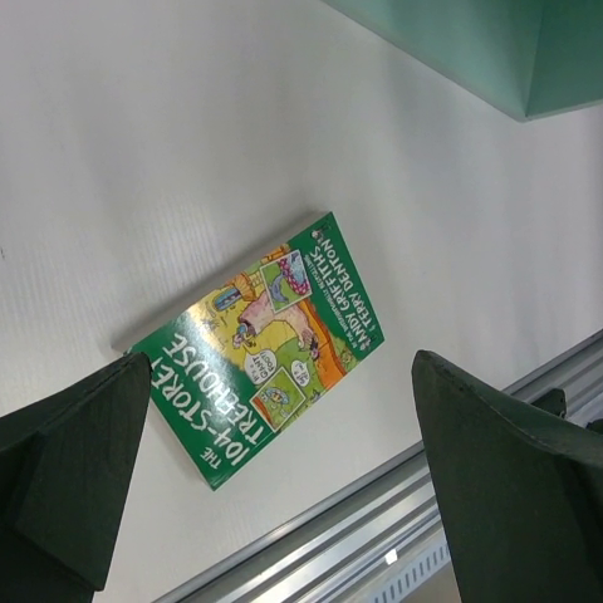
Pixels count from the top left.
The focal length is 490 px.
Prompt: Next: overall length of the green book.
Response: About 19.3 centimetres

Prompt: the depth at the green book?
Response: About 37.2 centimetres

